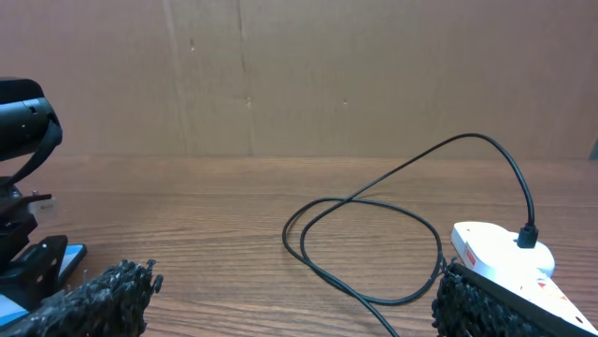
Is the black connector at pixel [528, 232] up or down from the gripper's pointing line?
down
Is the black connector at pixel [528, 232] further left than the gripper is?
no
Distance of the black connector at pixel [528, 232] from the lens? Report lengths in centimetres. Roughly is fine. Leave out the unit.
30
